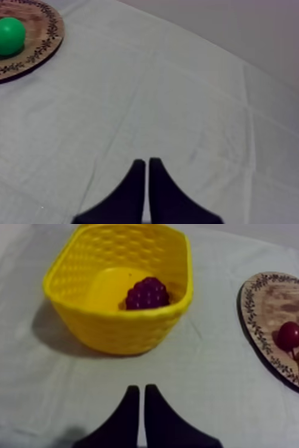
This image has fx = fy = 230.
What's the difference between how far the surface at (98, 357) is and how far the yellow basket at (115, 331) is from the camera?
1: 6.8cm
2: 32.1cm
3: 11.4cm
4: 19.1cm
1
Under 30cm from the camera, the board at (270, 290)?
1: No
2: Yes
1
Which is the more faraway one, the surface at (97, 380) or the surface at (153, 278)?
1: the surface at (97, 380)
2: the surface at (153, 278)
2
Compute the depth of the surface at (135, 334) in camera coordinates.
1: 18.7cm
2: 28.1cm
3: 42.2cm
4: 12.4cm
2
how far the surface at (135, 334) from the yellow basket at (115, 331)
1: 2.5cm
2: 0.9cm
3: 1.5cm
1
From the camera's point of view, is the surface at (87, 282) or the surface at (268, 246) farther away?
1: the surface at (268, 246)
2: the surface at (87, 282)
1
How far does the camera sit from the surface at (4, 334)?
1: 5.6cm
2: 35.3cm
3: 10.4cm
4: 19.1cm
2
